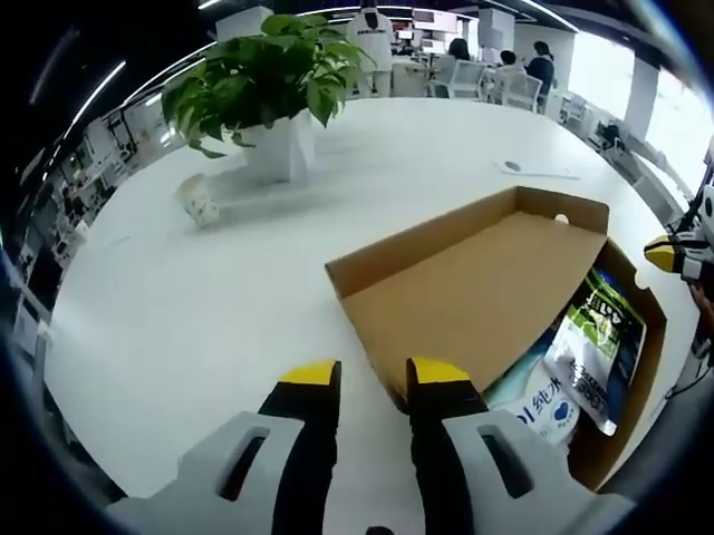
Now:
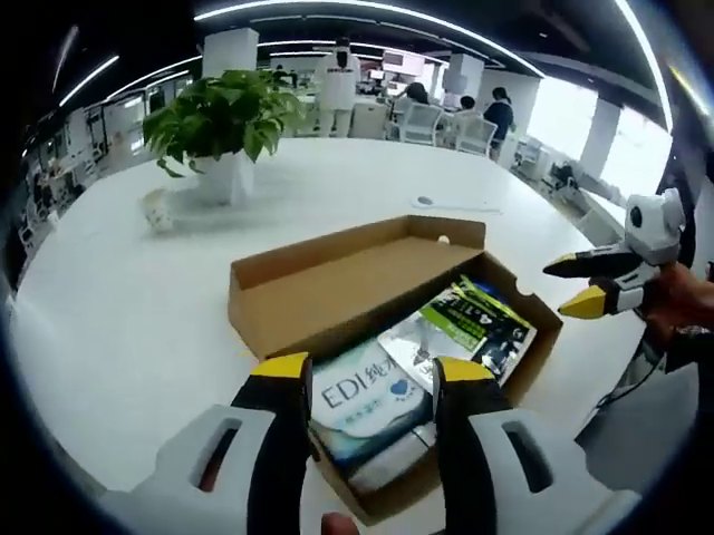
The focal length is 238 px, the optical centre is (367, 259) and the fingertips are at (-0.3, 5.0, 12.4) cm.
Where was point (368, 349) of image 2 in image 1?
[533, 375]
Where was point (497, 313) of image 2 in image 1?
[623, 312]
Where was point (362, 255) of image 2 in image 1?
[474, 240]
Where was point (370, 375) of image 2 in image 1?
[537, 404]
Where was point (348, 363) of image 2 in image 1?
[512, 396]
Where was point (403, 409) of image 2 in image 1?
[562, 435]
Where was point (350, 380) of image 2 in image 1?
[519, 416]
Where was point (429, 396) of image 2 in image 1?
[584, 415]
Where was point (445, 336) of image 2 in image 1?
[591, 343]
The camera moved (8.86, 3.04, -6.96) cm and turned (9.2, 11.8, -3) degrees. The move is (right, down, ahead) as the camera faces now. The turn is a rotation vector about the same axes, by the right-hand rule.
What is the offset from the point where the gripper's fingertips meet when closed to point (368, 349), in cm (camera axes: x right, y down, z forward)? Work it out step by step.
Match in image 1: (533, 375)
Lens distortion: too large to triangulate
Estimated depth ≈ 20.3 cm
Right of the camera ≈ 0.1 cm
Down from the camera ≈ 8.1 cm
From the fingertips = (right, down, depth) − fingertips = (0.1, 8.1, 20.3) − (-0.3, 5.0, 12.4) = (0.4, 3.1, 7.9) cm
If I closed now, would that point be between the fingertips? no
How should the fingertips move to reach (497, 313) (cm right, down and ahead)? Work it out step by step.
Match in image 1: (623, 312)
Lens distortion: too large to triangulate
Estimated depth ≈ 24.5 cm
Right of the camera ≈ 15.3 cm
Down from the camera ≈ 6.4 cm
From the fingertips = (right, down, depth) − fingertips = (15.3, 6.4, 24.5) − (-0.3, 5.0, 12.4) = (15.6, 1.4, 12.1) cm
If I closed now, would that point be between the fingertips? no
